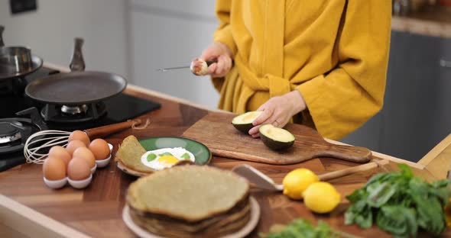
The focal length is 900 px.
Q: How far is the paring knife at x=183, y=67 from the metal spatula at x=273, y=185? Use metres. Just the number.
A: 0.54
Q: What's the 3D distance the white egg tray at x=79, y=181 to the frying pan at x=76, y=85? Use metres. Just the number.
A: 0.47
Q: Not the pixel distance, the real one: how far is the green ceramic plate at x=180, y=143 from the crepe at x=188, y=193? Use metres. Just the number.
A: 0.31
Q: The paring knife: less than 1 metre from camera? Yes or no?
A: No.
